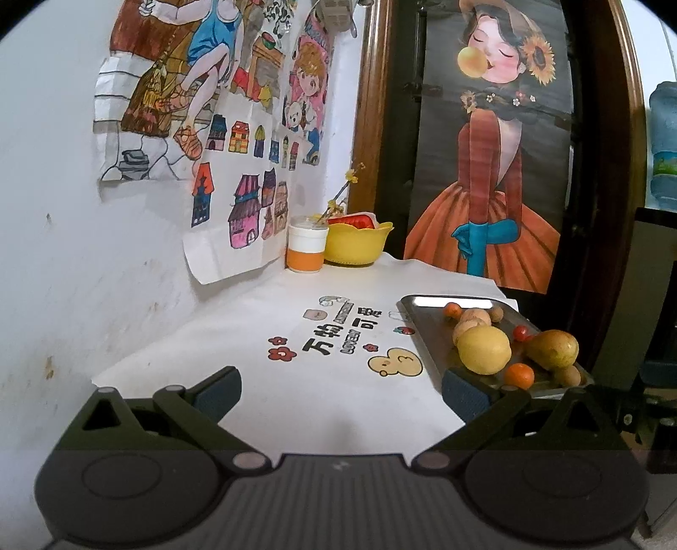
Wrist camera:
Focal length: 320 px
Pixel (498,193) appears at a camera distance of 0.96 m.
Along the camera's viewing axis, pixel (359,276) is 0.66 m out.
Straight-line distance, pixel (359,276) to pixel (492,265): 0.63 m.
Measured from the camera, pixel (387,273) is 0.72 m away.
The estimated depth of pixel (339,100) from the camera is 0.77 m.
